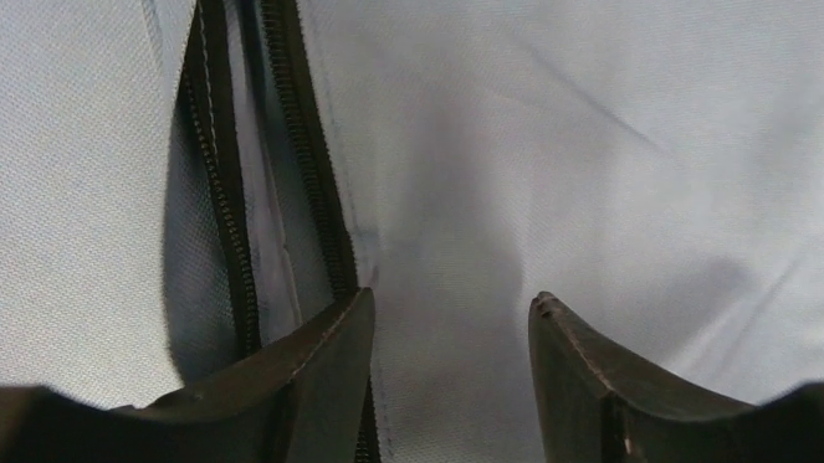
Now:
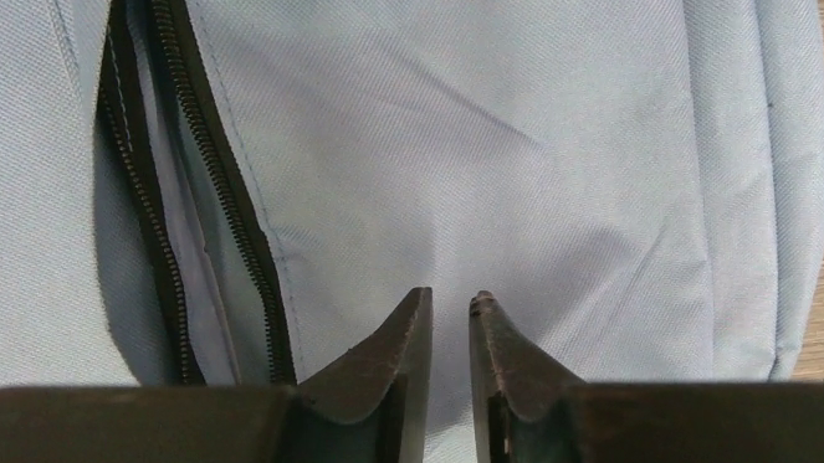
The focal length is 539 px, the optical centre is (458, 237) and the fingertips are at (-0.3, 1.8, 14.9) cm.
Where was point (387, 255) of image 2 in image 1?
[476, 265]
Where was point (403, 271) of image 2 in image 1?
[492, 284]
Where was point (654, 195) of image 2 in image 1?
[792, 221]
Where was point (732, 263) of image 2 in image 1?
out of view
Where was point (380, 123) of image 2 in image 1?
[490, 118]
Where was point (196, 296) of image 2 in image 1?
[273, 301]
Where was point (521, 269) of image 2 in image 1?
[626, 292]
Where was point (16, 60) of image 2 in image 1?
[94, 19]
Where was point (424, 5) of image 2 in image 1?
out of view
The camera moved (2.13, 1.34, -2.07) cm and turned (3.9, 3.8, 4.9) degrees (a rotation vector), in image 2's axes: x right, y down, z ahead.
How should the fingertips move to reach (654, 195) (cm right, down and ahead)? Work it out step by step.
In image 1: (792, 221)
Lens distortion: small
With the camera's turn undone = (792, 221) rotated by (-3.9, -3.8, -4.9) degrees = (743, 232)
Disparity in x = 743 - 654 = 89 px
Pixels from centre = 743 - 458 = 285 px
Depth = (focal length * move right - pixels from centre * move ahead) / disparity = (539 * 2.13 - 285 * (-2.07)) / 89 = (1148.07 - (-589.95)) / 89 = 1738.02 / 89 = 19.5 cm
Right of the camera = (x - centre x) * depth / focal length = (654 - 458) * 19.5 / 539 = 7.1 cm
Down from the camera = (y - centre y) * depth / focal length = (195 - 237) * 19.5 / 539 = -1.5 cm
Offset = (right, down, depth) - fingertips = (7.1, -1.5, 19.5) - (-0.3, 1.8, 14.9) = (7.4, -3.3, 4.6) cm
Would the fingertips close on that exact spot? no
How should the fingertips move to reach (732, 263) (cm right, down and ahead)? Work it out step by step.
In image 1: out of view, so can't triangulate
Depth by eye ~ 20.3 cm
Right of the camera = (x - centre x) * depth / focal length = (732 - 458) * 20.3 / 539 = 10.3 cm
Down from the camera = (y - centre y) * depth / focal length = (263 - 237) * 20.3 / 539 = 1.0 cm
Offset = (right, down, depth) - fingertips = (10.3, 1.0, 20.3) - (-0.3, 1.8, 14.9) = (10.6, -0.8, 5.4) cm
Would the fingertips close on that exact spot? no
